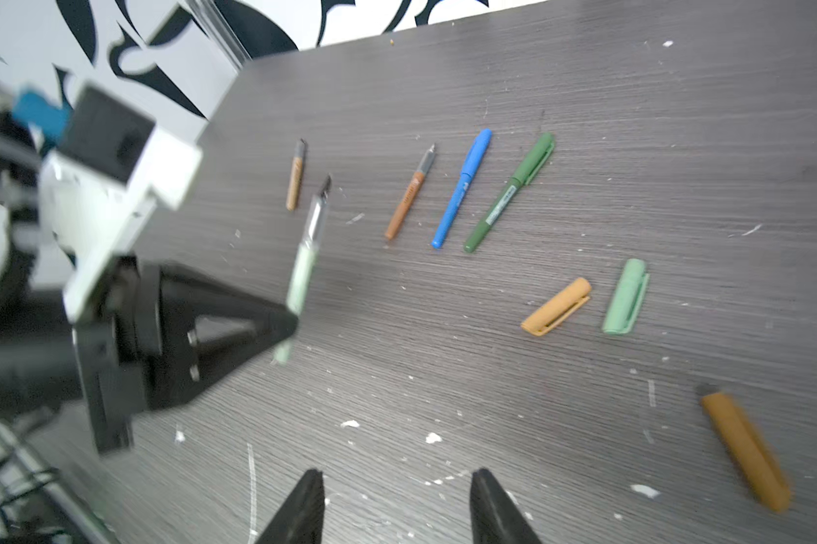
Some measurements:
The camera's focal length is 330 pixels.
Prompt: The pale green cap seen at (626, 297) stays put; to reach it, must the orange-brown pen seen at (411, 196) move farther from the camera or closer to it?
Response: Closer

Prompt: To line up with the light orange cap seen at (555, 306), should the gripper slide right or left?
Response: Right

Prompt: Would moving the pale green cap seen at (626, 297) left or right bring it to the horizontal centre of the image?
Response: Left

